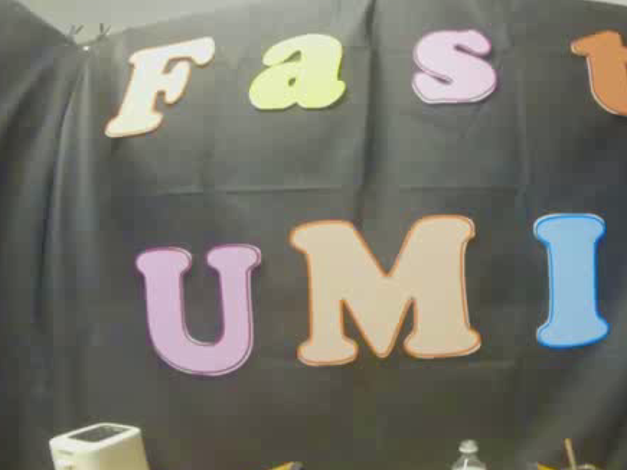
Judging from the image, how far is the spot at pixel (430,191) from the spot at pixel (326,450) in cm? Tell me briefly.
Answer:
Going straight from the spot at pixel (430,191) to the spot at pixel (326,450) covers 65.7 cm.
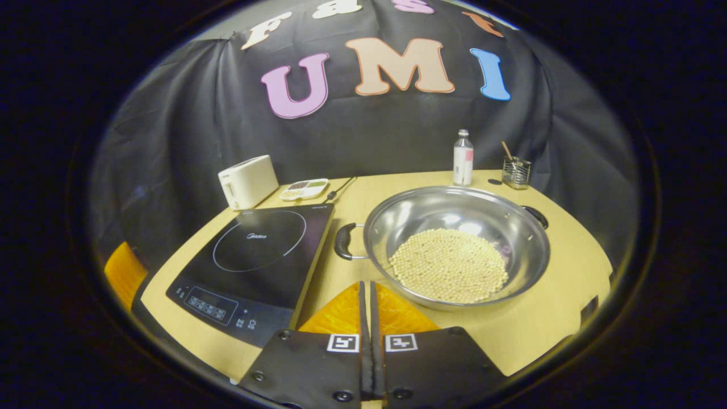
Judging from the image, how far is the small divided dish @ (304,189) from the pale toaster @ (247,182) in cm? Tell me briefly.
Answer:
Going straight from the small divided dish @ (304,189) to the pale toaster @ (247,182) covers 20.4 cm.
